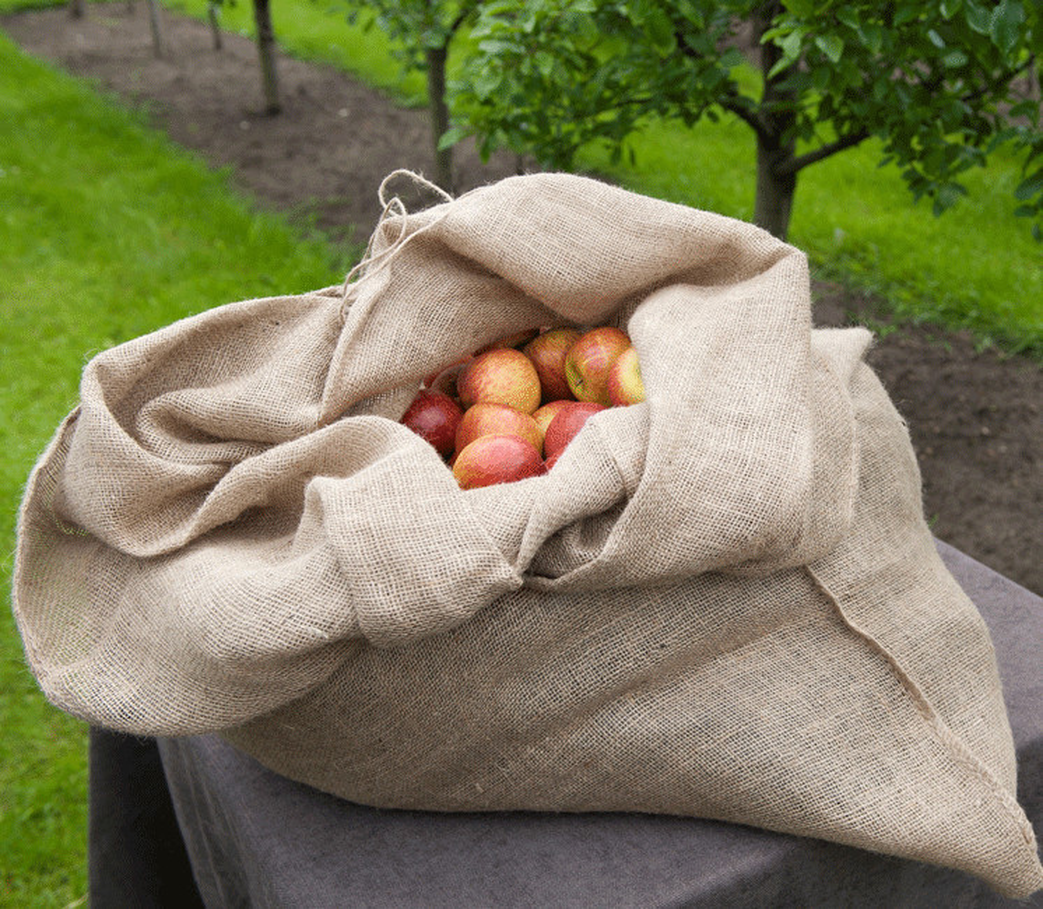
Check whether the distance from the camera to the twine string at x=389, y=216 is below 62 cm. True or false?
false

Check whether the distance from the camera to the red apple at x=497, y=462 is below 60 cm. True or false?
false

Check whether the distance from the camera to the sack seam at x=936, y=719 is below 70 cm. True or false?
false

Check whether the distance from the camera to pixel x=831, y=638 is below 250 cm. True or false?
true

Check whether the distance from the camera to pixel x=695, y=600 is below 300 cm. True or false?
true

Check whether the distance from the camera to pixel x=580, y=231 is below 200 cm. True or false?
true

